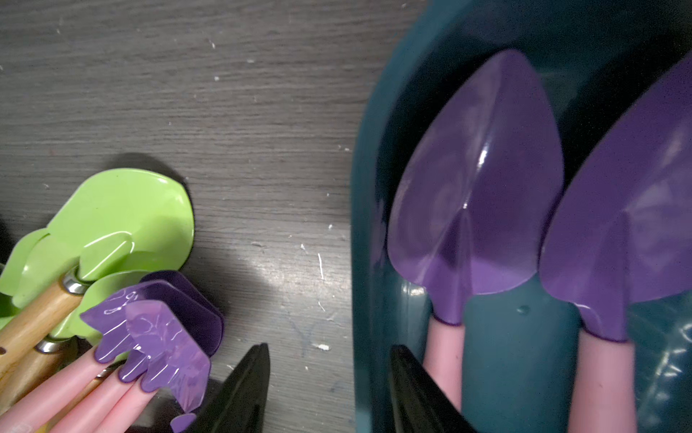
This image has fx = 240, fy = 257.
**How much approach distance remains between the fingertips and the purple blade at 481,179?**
Approximately 2.5 cm.

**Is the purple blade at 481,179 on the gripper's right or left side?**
Looks like right.

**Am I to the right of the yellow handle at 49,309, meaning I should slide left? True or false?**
True

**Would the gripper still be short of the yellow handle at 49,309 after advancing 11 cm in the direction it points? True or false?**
False

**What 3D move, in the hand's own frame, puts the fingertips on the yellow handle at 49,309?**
Move the gripper 20.0 cm left, 4.0 cm down and 6.1 cm forward.

